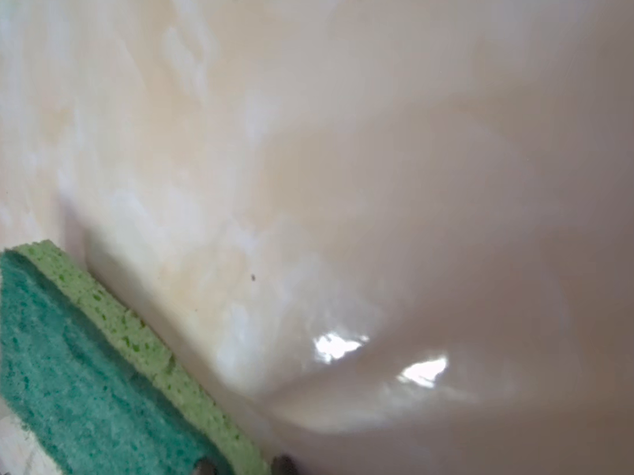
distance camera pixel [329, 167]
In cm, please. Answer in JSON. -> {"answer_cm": 6.9}
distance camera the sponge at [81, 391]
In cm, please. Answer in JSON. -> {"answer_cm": 10.6}
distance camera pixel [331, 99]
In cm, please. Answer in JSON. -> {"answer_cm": 6.6}
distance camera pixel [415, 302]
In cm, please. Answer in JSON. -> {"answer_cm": 6.7}
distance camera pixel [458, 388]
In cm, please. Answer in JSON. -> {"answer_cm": 6.7}
